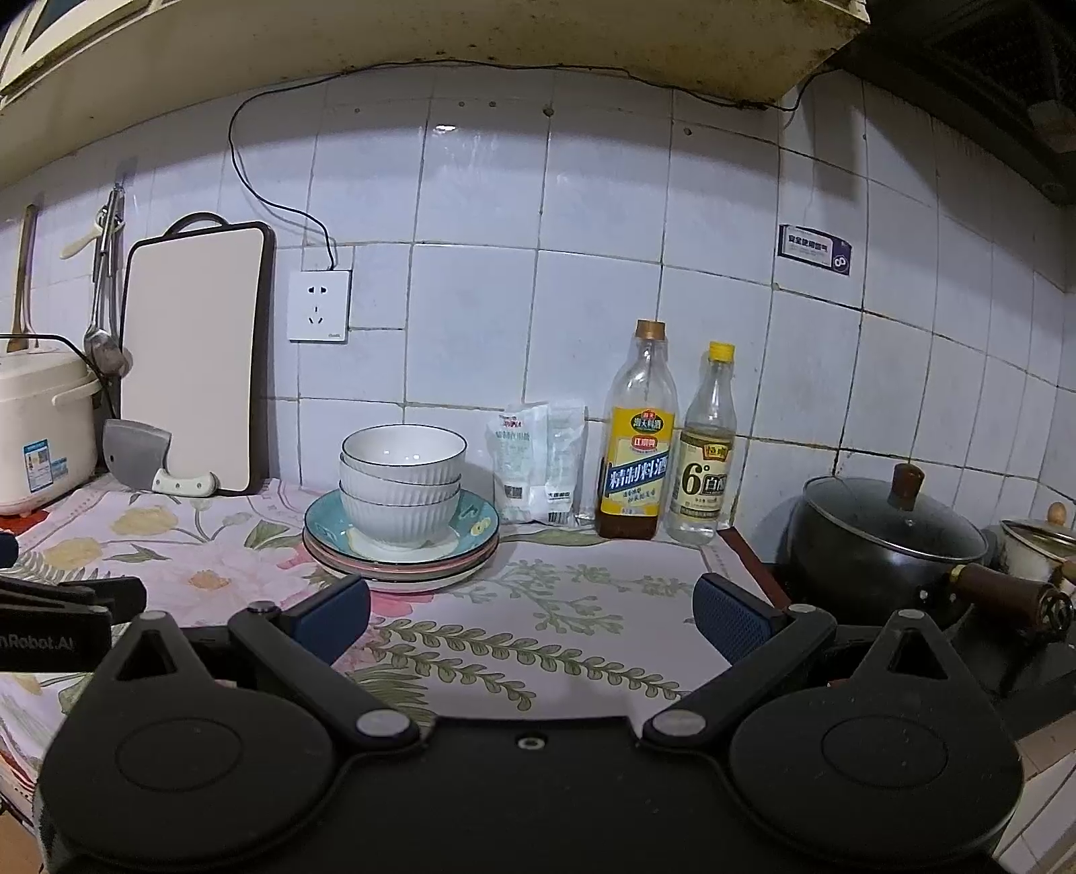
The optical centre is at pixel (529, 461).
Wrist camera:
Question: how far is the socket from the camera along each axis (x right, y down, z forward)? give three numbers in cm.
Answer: (-26.8, -22.1, 57.6)

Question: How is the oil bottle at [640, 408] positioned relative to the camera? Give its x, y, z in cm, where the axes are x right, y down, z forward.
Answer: (12.6, -6.9, 55.8)

